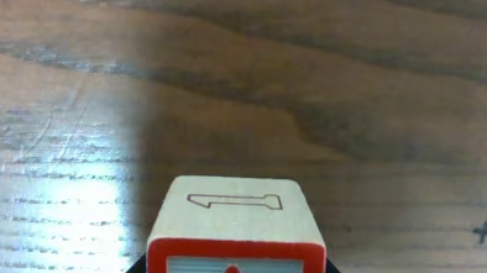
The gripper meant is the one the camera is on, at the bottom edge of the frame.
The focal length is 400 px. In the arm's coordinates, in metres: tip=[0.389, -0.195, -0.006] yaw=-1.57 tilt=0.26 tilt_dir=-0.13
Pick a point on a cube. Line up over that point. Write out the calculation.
Cube: pixel (235, 247)
Where the gripper would land: (225, 270)
Gap right in the image ~ 0.001 m
Gap up in the image ~ 0.020 m
Image right, in the arm's axes = (cos(yaw), sin(yaw)) = (cos(-1.57), sin(-1.57)) = (0.001, -1.000)
Image up, in the arm's axes = (-sin(yaw), cos(yaw)) = (1.000, 0.001)
Move = gap right * image right + gap up * image up = 0.001 * (0.001, -1.000) + 0.020 * (1.000, 0.001) = (0.020, -0.001) m
New position = tip + move = (0.389, -0.195) + (0.020, -0.001) = (0.409, -0.196) m
Length of the move = sqrt(0.020**2 + (-0.001)**2) = 0.02002 m
Lined up before moving (within 0.02 m)? 0.02002 >= 0.02, so no
